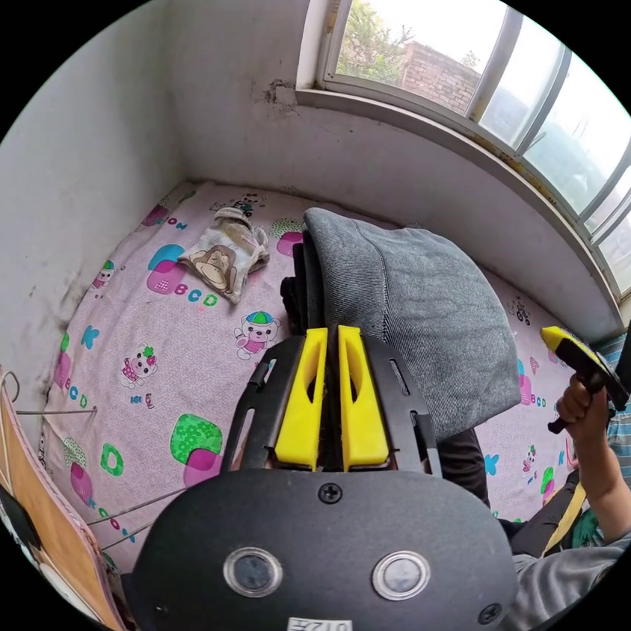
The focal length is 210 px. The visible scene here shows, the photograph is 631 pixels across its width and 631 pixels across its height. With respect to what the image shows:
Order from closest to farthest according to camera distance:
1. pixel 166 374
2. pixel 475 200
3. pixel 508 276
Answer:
pixel 166 374, pixel 475 200, pixel 508 276

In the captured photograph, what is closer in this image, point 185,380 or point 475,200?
point 185,380

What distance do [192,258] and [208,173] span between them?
53.9 centimetres

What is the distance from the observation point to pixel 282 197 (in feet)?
2.663

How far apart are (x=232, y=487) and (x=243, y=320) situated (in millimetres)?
522

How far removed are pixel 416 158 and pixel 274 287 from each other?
62.8 cm

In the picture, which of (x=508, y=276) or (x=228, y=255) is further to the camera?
(x=508, y=276)

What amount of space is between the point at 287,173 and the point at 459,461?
3.508ft

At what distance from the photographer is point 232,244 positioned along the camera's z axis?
1.993 ft

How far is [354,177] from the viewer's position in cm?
68.0

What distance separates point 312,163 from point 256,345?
2.213 feet

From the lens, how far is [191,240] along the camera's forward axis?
65.3 cm

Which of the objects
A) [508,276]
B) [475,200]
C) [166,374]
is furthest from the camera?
[508,276]

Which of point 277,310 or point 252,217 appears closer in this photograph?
point 277,310

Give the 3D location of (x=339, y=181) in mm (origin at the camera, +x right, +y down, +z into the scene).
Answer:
(87, -511, 710)

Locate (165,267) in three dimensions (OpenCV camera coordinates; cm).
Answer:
(-49.5, -16.8, 58.9)

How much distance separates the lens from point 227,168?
75.5cm

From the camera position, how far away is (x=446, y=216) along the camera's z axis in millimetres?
672

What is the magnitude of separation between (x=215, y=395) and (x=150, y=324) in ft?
0.969

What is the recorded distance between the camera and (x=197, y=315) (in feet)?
1.734

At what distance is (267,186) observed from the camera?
31.88 inches

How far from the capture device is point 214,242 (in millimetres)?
620

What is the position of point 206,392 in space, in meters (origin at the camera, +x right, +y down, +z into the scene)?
(-0.260, 0.176, 0.439)
